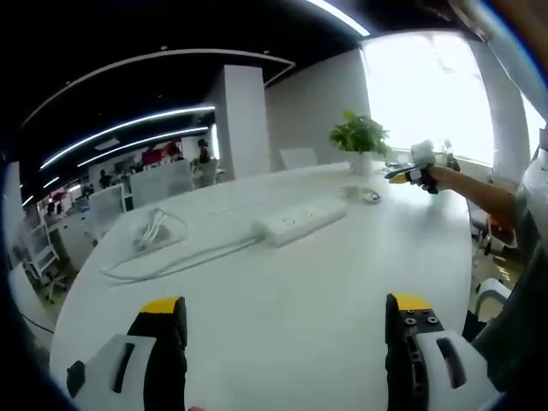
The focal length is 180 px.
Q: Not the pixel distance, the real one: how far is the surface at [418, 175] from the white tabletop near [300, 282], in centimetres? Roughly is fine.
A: 45cm.
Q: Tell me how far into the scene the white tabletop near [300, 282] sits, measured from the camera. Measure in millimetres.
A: 208mm.
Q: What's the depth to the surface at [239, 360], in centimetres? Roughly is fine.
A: 11cm.
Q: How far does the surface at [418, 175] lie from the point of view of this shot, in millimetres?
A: 391mm.
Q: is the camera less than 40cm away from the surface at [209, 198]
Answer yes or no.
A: No.
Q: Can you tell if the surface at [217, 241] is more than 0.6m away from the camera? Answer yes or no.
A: No.
